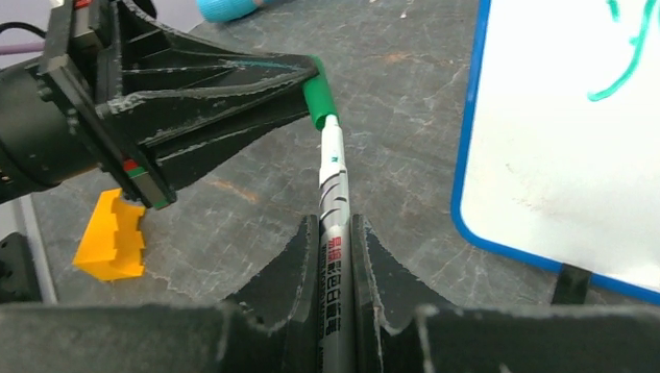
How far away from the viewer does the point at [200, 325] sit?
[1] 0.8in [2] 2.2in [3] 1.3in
3
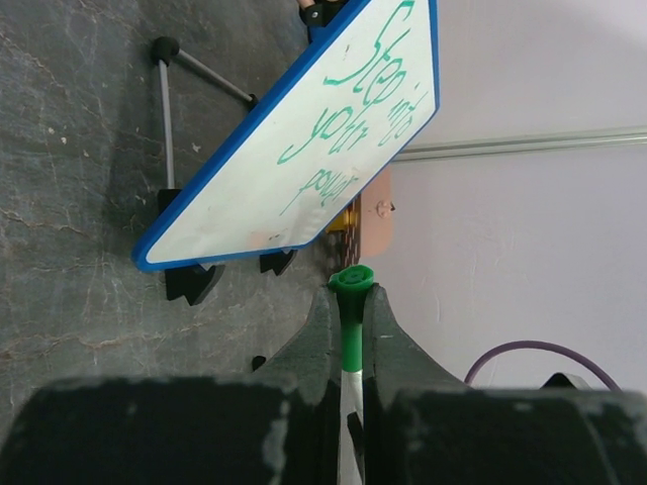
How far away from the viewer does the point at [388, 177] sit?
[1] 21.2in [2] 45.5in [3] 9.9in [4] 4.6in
1
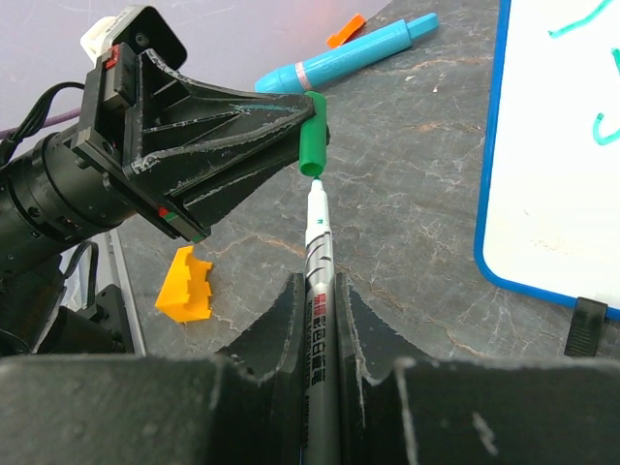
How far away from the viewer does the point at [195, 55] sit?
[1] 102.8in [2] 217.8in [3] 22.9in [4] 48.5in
3
